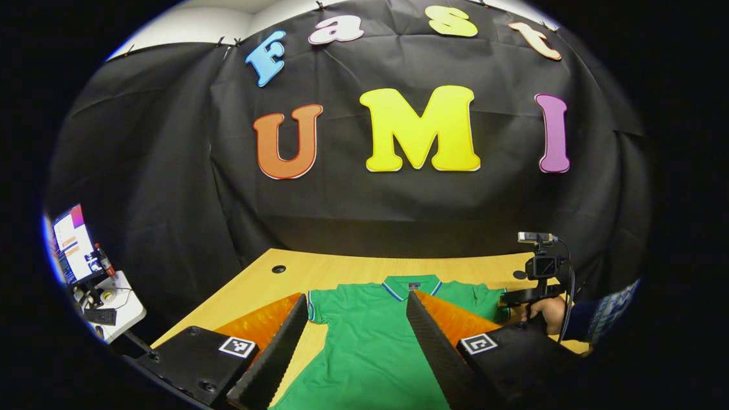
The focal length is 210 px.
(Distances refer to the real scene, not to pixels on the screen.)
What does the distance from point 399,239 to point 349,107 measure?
0.51m

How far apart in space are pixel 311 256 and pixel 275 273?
0.16 metres

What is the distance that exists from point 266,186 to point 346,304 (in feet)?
1.82

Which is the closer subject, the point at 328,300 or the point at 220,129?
the point at 328,300

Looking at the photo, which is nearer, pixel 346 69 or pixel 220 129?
pixel 346 69

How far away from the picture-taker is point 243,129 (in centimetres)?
67.9

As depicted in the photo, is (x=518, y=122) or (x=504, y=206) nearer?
(x=518, y=122)

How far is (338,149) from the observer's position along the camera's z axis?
0.62 meters

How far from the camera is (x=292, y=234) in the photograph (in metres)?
0.75

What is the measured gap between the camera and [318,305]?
0.46m

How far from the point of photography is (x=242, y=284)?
545 mm

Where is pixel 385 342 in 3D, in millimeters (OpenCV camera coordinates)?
(46, 322, 335)

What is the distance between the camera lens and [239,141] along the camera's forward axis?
0.69 meters

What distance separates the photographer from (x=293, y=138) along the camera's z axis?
2.133 feet

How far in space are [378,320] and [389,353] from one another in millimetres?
104

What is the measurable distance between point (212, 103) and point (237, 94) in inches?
6.13

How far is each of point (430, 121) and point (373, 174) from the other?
0.806ft

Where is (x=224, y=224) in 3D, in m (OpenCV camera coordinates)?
(-0.644, 0.094, 0.789)

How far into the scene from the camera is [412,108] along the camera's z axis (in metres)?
0.52

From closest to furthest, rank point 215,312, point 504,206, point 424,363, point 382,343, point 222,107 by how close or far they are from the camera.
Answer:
point 424,363, point 382,343, point 215,312, point 504,206, point 222,107

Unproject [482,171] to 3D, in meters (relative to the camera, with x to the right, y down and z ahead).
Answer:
(0.338, -0.112, 0.513)

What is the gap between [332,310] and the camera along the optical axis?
0.44 m

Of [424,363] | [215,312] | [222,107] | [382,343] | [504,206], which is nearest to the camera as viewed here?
[424,363]
